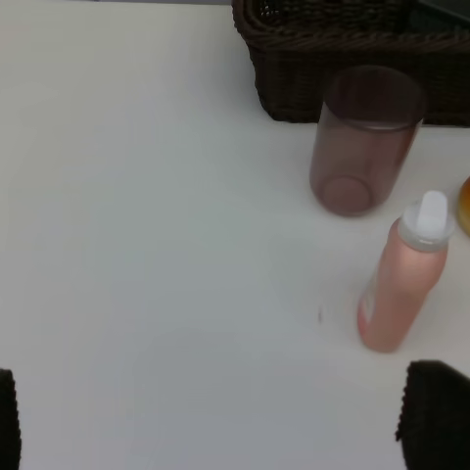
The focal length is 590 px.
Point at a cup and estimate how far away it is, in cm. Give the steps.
Position in the image: (374, 105)
Edge pixels: (330, 209), (389, 69)
Span in pixels = √((389 - 330)² + (209 - 69)²) = 152 px
True span ≈ 11.0 cm
Distance from the camera = focal length · true span / span in pixels = 590 · 11.0 / 152 = 42.7 cm
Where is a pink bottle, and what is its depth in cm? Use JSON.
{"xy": [413, 258], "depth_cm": 33.0}
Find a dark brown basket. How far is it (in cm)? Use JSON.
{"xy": [302, 41], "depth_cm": 45.1}
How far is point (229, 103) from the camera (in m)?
0.546
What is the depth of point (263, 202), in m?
0.479
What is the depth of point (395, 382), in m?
0.390
